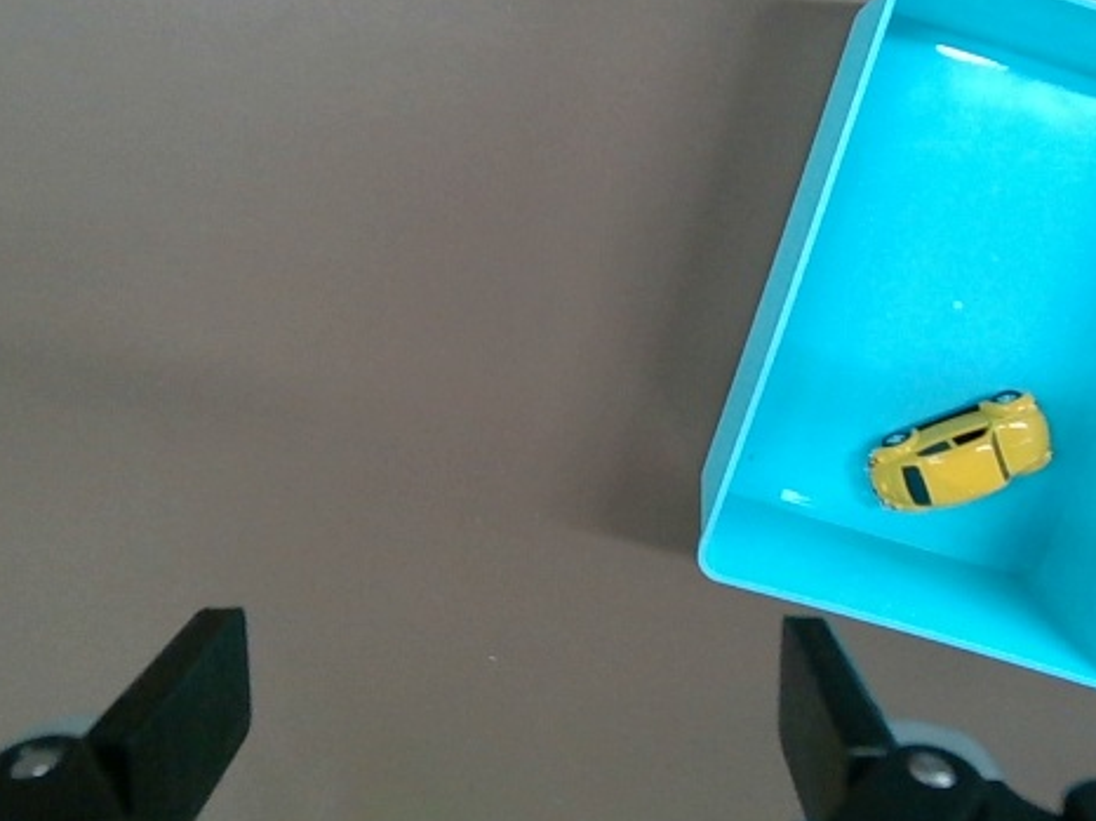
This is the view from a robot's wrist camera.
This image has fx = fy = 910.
- Is the car narrow enough relative to a 4 inches gripper opening?
(A) No (B) Yes
- (B)
- Starting at the turquoise bin @ (x=1064, y=194) in the picture, would you move down or up to reach the car?
(A) down (B) up
- (A)
